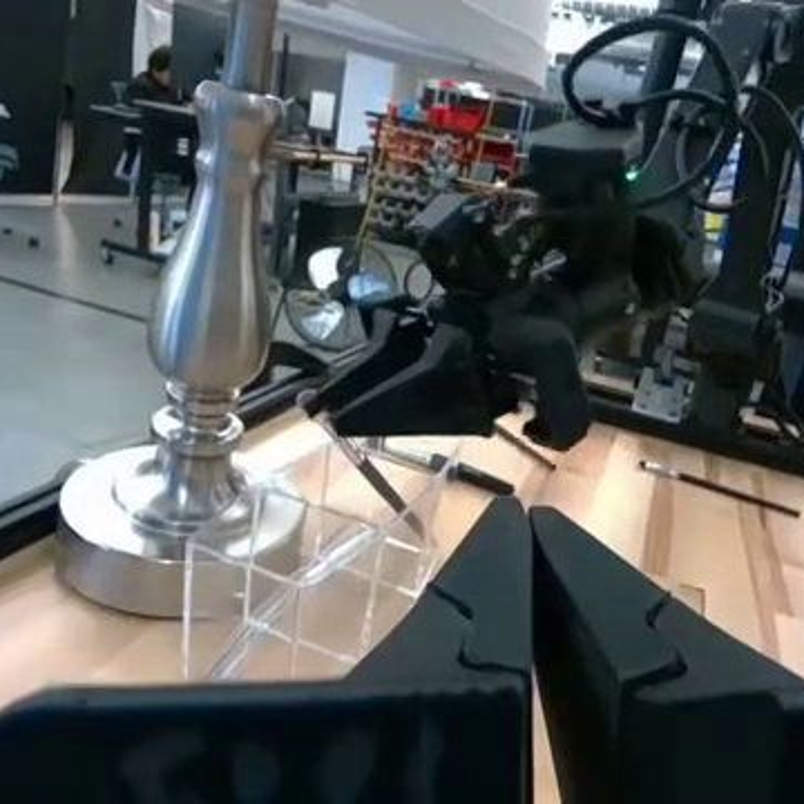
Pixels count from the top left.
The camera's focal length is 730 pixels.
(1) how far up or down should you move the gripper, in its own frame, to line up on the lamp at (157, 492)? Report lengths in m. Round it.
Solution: Down 0.10m
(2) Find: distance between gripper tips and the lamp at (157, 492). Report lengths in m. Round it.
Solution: Around 0.29m
